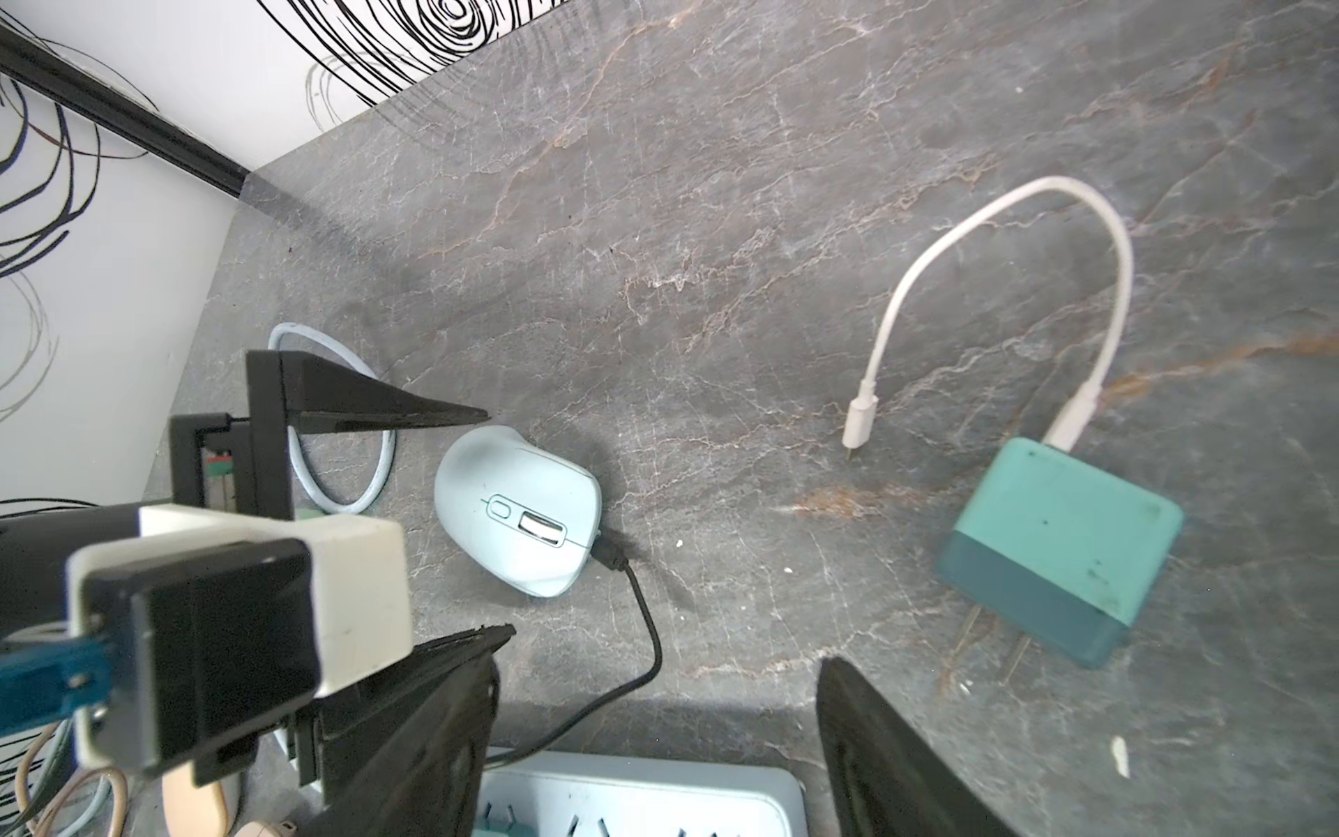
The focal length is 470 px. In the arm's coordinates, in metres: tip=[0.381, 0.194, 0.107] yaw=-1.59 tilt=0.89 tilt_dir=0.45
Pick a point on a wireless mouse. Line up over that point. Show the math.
Wireless mouse: pixel (513, 498)
Where the gripper would land: (782, 634)
Error right in the picture: about -0.107 m
Error up in the picture: about 0.049 m
Picture right, in the arm's axes = (cos(yaw), sin(yaw)) = (cos(-1.59), sin(-1.59)) = (-0.019, -1.000)
Picture up, in the arm's axes = (-sin(yaw), cos(yaw)) = (1.000, -0.019)
Move = error right * picture right + error up * picture up = -0.107 * (-0.019, -1.000) + 0.049 * (1.000, -0.019) = (0.051, 0.106) m
Goal = tip + move = (0.381, 0.194) + (0.051, 0.106) = (0.432, 0.300) m
Length of the move = sqrt(0.051^2 + 0.106^2) = 0.118 m
Lined up already (within 0.02 m)? 0.118 >= 0.02, so no
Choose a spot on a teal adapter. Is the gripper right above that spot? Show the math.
Teal adapter: pixel (1062, 538)
Where the gripper would land: (782, 634)
Error right in the picture: about 0.084 m
Error up in the picture: about 0.029 m
Picture right, in the arm's axes = (cos(yaw), sin(yaw)) = (cos(-1.59), sin(-1.59)) = (-0.019, -1.000)
Picture up, in the arm's axes = (-sin(yaw), cos(yaw)) = (1.000, -0.019)
Move = error right * picture right + error up * picture up = 0.084 * (-0.019, -1.000) + 0.029 * (1.000, -0.019) = (0.027, -0.085) m
Goal = tip + move = (0.381, 0.194) + (0.027, -0.085) = (0.408, 0.109) m
Length of the move = sqrt(0.027^2 + (-0.085)^2) = 0.089 m
Lined up (within 0.02 m)? 0.089 >= 0.02, so no
